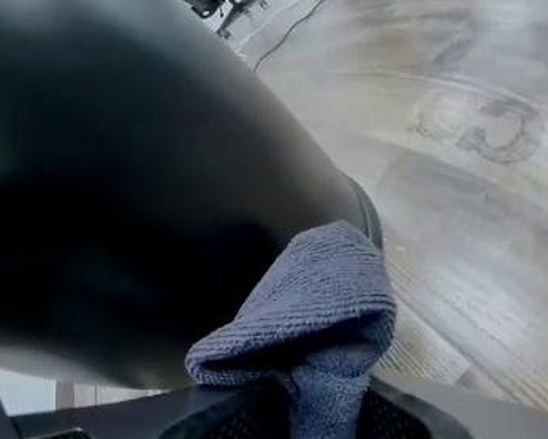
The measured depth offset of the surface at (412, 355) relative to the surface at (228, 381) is 0.058 m.
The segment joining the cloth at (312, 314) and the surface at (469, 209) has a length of 0.147 m.
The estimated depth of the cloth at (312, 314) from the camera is 0.052 m.
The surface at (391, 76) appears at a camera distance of 0.241 m.
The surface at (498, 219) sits 0.112 m from the camera.
